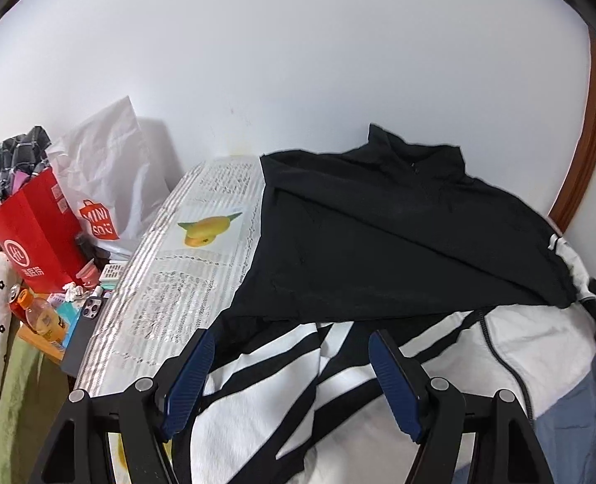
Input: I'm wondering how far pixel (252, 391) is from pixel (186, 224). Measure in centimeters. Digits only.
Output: 22.5
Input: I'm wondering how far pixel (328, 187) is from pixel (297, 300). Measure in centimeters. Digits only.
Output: 17.3
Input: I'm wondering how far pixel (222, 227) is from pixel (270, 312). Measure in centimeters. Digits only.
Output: 14.4
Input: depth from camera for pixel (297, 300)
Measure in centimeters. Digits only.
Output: 21.0
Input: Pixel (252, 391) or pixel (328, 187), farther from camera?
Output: pixel (328, 187)
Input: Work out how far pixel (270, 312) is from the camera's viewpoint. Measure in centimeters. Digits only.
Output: 19.8
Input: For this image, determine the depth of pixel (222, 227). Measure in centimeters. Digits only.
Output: 30.0
